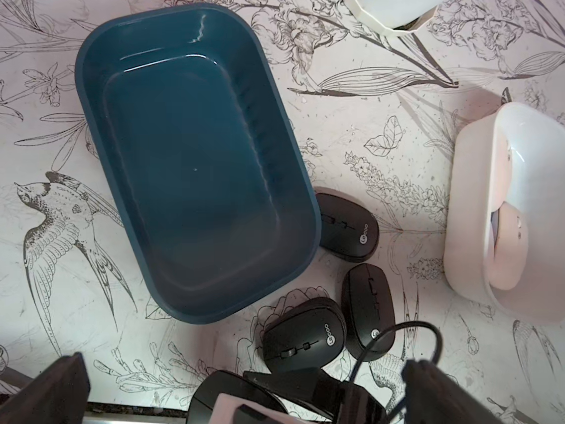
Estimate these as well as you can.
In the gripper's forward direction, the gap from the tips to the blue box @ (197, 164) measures 10 inches.
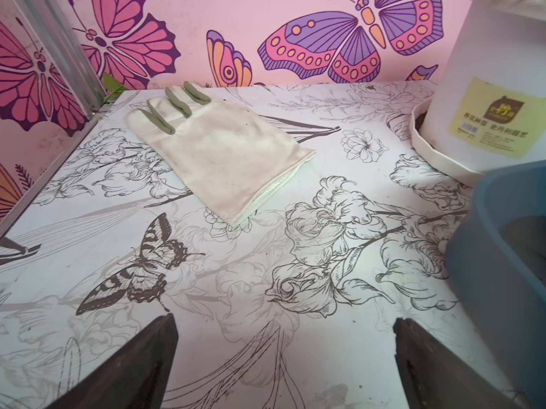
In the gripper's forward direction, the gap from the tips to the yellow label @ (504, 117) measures 5 inches.
